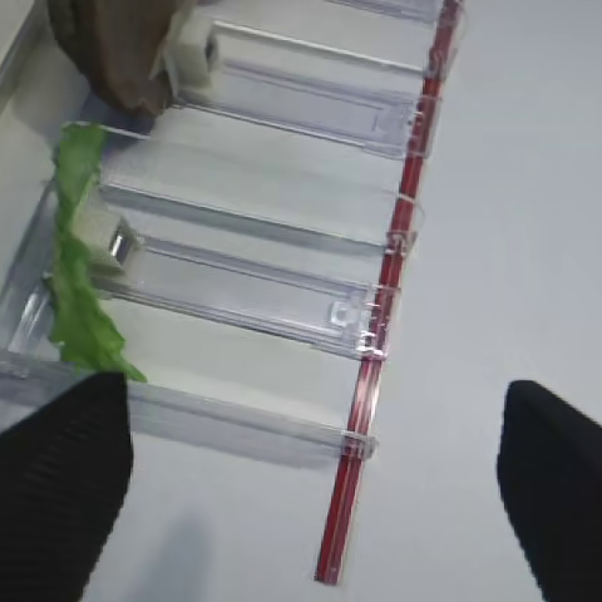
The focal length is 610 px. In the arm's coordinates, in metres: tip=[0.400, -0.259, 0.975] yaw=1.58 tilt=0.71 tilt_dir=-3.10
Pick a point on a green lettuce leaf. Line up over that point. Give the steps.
Green lettuce leaf: at (83, 344)
Spot straight below the gripper: (329, 457)
Error right in the picture ≈ -0.105 m
Error up in the picture ≈ 0.044 m
Picture right, in the arm's axes = (cos(yaw), sin(yaw)) = (cos(1.58), sin(1.58)) = (-0.009, 1.000)
Picture up, in the arm's axes = (-sin(yaw), cos(yaw)) = (-1.000, -0.009)
Move = error right × picture right + error up × picture up = -0.105 × (-0.009, 1.000) + 0.044 × (-1.000, -0.009) = (-0.043, -0.105) m
Target = tip + move = (0.400, -0.259) + (-0.043, -0.105) = (0.357, -0.364) m
Distance to move = √((-0.043)² + (-0.105)²) = 0.113 m
Already lined up (within 0.02 m)? 0.113 ≥ 0.02, so no
